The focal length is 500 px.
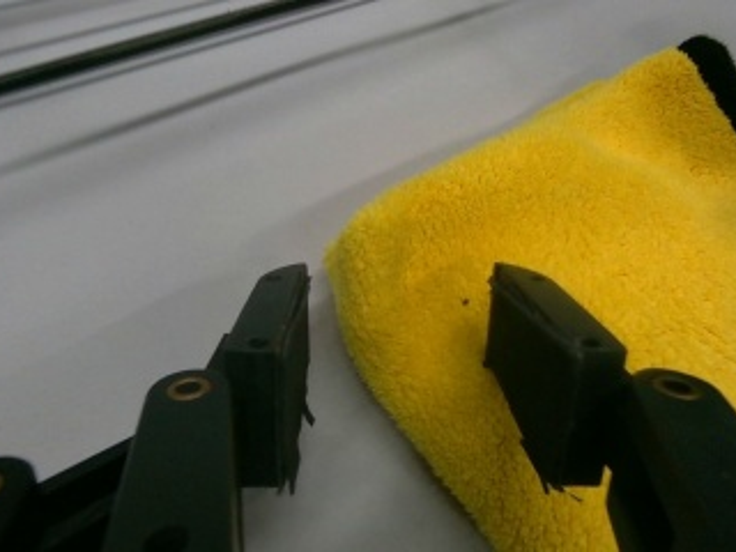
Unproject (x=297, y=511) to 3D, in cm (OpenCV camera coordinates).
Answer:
(-1.4, 4.7, 10.0)

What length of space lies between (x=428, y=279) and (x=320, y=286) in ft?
0.089

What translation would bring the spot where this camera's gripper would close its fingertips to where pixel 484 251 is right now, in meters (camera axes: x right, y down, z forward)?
(0.021, -0.013, 0.001)

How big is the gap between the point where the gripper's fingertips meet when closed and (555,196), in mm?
51

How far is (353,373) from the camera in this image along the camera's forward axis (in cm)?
10.3

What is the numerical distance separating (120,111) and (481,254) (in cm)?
10.5

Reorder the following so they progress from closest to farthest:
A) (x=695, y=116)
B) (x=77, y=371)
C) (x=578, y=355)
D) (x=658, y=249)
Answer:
(x=578, y=355)
(x=77, y=371)
(x=658, y=249)
(x=695, y=116)

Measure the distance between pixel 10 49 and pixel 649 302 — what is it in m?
0.183

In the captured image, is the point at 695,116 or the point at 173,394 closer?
the point at 173,394

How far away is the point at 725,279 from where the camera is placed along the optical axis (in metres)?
0.133

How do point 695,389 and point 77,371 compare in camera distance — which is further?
point 77,371

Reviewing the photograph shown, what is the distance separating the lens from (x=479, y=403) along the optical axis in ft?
0.316

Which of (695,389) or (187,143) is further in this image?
(187,143)

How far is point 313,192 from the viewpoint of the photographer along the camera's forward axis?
13.8 cm

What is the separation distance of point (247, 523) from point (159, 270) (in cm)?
5.9

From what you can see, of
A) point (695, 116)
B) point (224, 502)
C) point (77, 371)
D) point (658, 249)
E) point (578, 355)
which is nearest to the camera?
point (224, 502)

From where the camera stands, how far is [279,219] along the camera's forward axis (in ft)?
0.429

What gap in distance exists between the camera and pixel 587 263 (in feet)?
0.406

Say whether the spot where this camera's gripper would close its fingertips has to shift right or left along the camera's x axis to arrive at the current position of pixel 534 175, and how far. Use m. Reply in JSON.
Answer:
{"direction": "right", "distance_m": 0.036}

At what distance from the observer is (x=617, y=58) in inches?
8.05

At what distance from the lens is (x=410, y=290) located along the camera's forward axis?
4.09 inches

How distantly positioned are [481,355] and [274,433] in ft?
0.155

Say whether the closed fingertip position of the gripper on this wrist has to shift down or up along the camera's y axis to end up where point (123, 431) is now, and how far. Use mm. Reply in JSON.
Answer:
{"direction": "down", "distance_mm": 24}

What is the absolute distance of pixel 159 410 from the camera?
0.062m

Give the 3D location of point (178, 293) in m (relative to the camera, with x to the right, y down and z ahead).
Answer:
(-0.044, 0.004, 0.115)

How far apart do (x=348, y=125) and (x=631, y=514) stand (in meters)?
0.123

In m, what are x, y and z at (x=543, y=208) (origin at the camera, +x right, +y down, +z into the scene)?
(0.043, -0.017, 0.124)
